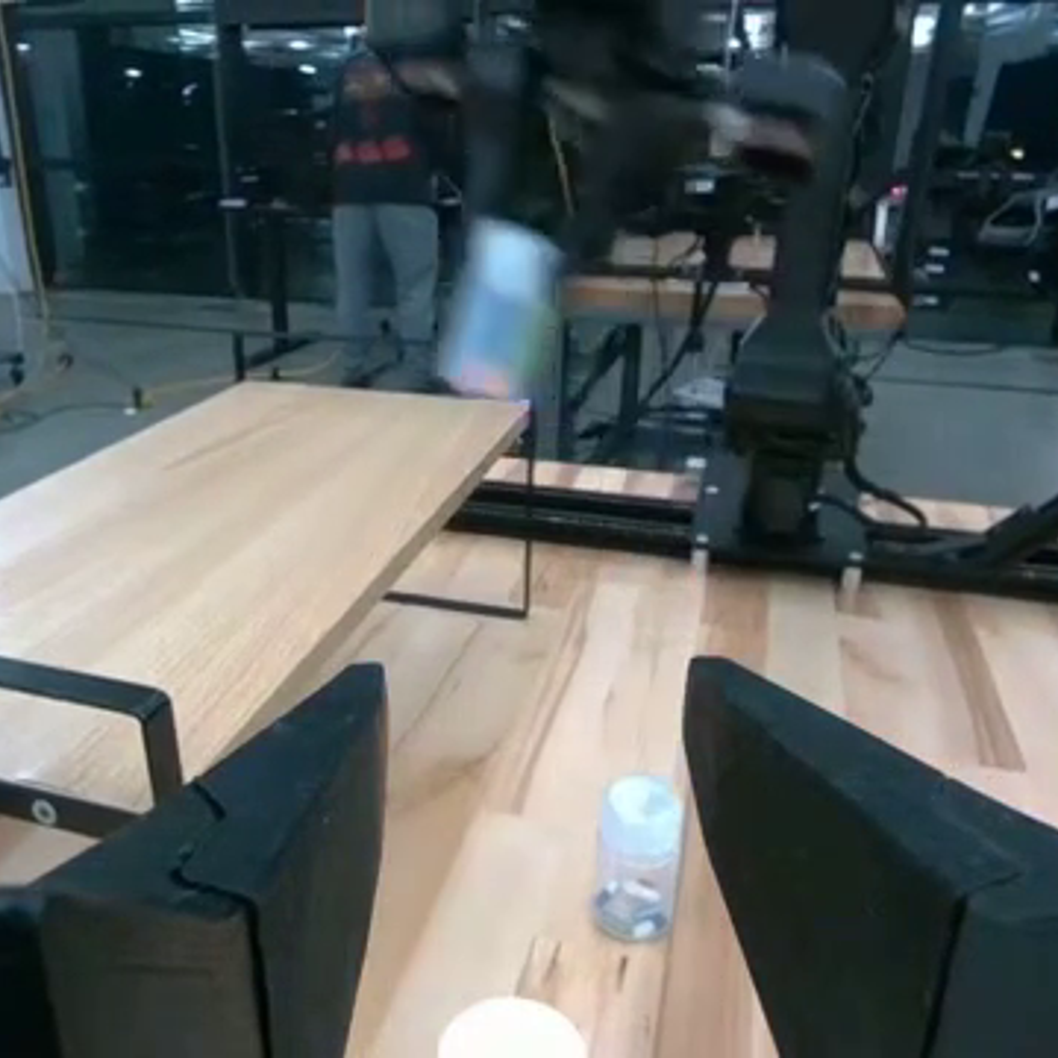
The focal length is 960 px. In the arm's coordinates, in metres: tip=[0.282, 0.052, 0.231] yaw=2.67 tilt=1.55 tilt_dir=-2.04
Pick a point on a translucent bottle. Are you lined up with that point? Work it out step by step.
Translucent bottle: at (639, 856)
Spot straight below the gripper: below the image
Offset right in the image ≈ 0.065 m
Offset up in the image ≈ 0.206 m
Image right, in the arm's axes = (cos(yaw), sin(yaw)) = (cos(2.67), sin(2.67)) = (-0.891, 0.454)
Image up, in the arm's axes = (-sin(yaw), cos(yaw)) = (-0.454, -0.891)
Move = offset right × image right + offset up × image up = 0.065 × (-0.891, 0.454) + 0.206 × (-0.454, -0.891) = (-0.151, -0.154) m
New position = tip + move = (0.282, 0.052) + (-0.151, -0.154) = (0.131, -0.102) m
Distance to move = √((-0.151)² + (-0.154)²) = 0.216 m
Lined up (within 0.02 m)? 0.216 ≥ 0.02, so no
